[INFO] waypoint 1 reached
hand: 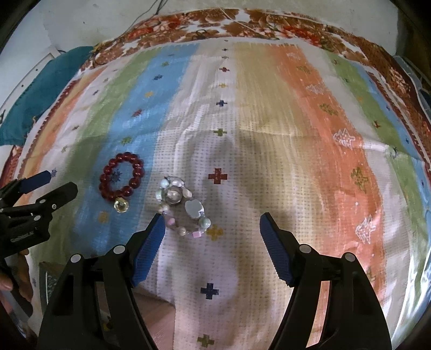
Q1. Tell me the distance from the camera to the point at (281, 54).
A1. approx. 315 millimetres

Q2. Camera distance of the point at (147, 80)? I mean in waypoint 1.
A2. approx. 294 millimetres

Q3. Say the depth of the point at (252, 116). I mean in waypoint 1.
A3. approx. 208 millimetres

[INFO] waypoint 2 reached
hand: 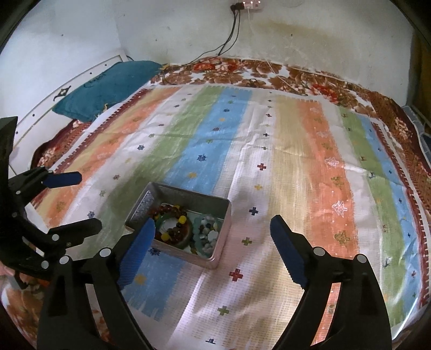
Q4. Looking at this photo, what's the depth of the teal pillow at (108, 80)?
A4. approx. 652 millimetres

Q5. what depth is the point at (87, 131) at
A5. approx. 549 millimetres

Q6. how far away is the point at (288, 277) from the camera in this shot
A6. approx. 197 millimetres

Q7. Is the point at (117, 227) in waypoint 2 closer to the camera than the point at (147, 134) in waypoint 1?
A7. no

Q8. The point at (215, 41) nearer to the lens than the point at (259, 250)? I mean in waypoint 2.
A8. no

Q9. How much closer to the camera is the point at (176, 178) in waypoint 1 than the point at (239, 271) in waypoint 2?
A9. 34 millimetres

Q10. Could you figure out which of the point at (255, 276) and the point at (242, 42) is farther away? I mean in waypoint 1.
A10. the point at (242, 42)

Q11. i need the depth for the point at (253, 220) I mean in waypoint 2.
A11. approx. 268 millimetres

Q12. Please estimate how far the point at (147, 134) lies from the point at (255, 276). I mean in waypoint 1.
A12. approx. 216 millimetres

